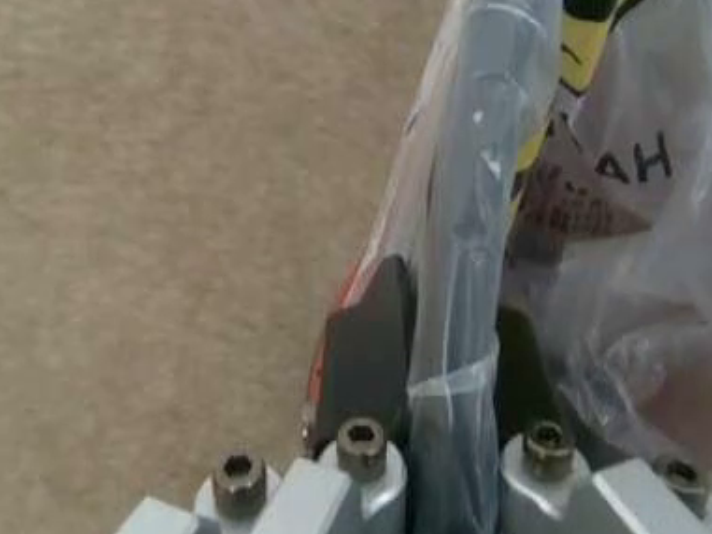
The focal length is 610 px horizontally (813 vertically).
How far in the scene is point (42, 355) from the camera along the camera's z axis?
377 mm

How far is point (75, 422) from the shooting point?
37.5cm

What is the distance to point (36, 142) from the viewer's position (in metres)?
0.395

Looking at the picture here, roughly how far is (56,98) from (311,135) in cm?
16.9

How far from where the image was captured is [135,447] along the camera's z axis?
38.0 centimetres

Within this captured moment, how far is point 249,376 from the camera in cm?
40.6

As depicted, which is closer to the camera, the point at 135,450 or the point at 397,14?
the point at 135,450

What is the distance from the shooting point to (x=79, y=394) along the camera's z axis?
378 mm

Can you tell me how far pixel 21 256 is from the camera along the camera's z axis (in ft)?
1.253

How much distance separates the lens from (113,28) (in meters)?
0.416

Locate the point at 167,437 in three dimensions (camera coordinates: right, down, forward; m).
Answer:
(-0.120, 0.082, 0.385)

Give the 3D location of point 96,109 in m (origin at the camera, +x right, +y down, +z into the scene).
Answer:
(-0.172, -0.078, 0.407)

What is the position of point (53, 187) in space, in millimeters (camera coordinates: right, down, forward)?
(-194, -38, 393)

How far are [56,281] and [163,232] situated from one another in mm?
69

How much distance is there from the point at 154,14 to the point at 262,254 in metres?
0.146

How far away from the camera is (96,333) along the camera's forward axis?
1.265 feet

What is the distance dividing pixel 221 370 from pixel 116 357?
66 mm

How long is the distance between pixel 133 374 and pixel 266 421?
88 millimetres

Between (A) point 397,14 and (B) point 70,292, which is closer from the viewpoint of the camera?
(B) point 70,292

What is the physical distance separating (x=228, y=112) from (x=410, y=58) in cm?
14.2
